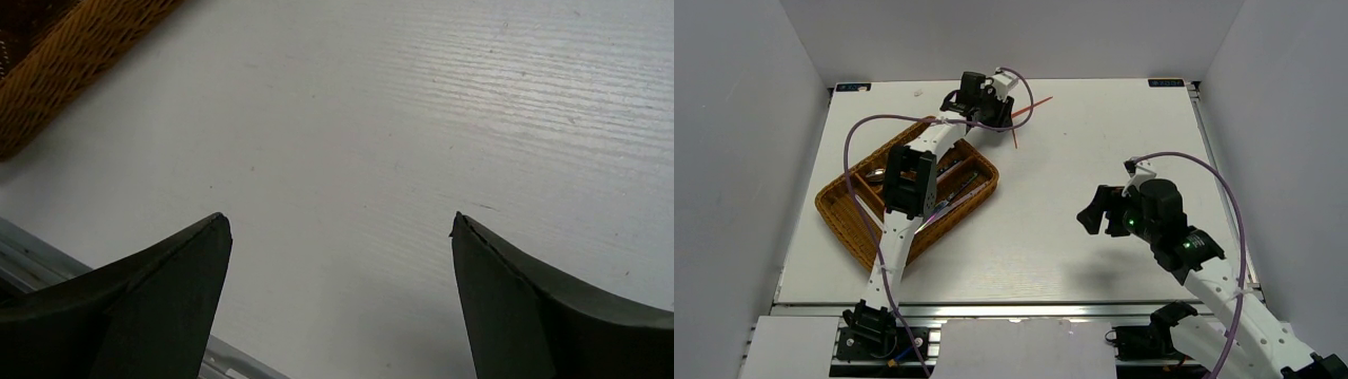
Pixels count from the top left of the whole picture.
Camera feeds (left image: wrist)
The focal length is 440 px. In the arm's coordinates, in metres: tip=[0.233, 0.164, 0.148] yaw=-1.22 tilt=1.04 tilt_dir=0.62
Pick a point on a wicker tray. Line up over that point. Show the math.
Wicker tray: pixel (122, 10)
Where the gripper would land: (441, 220)
Error right in the picture ≈ -0.242 m
Error up in the picture ≈ 0.162 m
Picture right, in the arm's axes = (cos(yaw), sin(yaw)) = (cos(-1.22), sin(-1.22)) = (0.344, -0.939)
Picture up, in the arm's axes = (-sin(yaw), cos(yaw)) = (0.939, 0.344)
Move = error right × picture right + error up × picture up = -0.242 × (0.344, -0.939) + 0.162 × (0.939, 0.344) = (0.069, 0.283) m
New position = tip + move = (0.233, 0.164) + (0.069, 0.283) = (0.302, 0.447) m
Distance to move = √(0.069² + 0.283²) = 0.291 m
Lined up already (within 0.02 m)? 0.291 ≥ 0.02, so no
